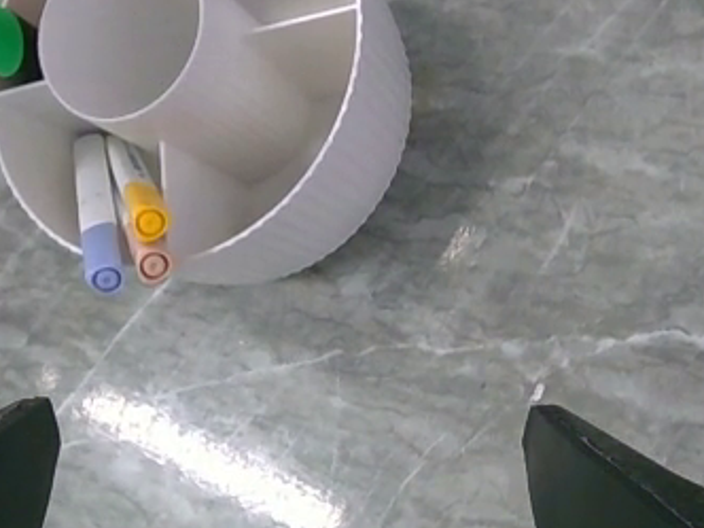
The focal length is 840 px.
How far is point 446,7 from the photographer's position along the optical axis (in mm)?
361

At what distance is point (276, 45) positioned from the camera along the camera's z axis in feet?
0.94

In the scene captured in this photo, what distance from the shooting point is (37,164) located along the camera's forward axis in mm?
314

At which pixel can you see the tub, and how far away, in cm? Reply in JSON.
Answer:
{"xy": [319, 174], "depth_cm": 27.0}

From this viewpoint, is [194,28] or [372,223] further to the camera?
[372,223]

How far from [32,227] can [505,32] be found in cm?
24.5

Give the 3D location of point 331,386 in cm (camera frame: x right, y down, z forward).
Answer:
(-0.9, 5.3, 35.5)

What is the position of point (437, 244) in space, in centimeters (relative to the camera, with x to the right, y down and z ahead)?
(3.5, -0.7, 34.9)

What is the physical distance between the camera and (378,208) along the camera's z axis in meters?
0.36

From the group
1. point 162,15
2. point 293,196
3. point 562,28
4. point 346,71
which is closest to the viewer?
point 293,196

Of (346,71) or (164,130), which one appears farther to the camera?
(346,71)

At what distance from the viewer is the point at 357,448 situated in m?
0.35

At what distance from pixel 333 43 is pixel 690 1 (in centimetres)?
14.3

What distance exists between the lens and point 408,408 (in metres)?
0.34

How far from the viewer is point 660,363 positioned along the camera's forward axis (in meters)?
0.32

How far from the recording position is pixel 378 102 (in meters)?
0.29

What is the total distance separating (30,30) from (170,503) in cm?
20.9

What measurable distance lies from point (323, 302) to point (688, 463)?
0.16 metres
